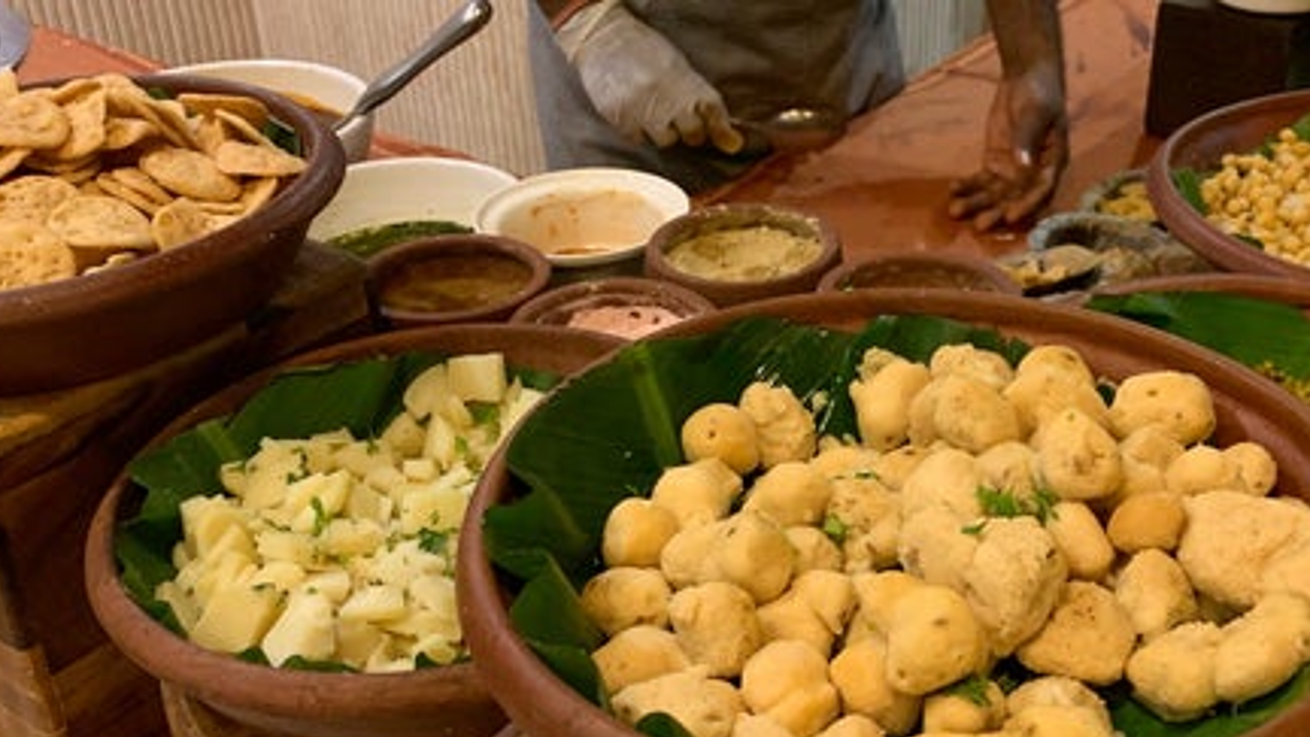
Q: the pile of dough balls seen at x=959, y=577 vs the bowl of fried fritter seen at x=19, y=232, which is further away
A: The bowl of fried fritter.
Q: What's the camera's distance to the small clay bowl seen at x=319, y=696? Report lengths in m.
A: 1.239 m.
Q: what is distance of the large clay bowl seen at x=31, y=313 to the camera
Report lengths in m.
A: 1.310 m.
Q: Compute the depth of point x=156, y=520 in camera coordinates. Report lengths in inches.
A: 54.0 in.
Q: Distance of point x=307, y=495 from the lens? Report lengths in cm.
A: 141.2 cm.
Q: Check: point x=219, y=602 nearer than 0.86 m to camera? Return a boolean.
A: False
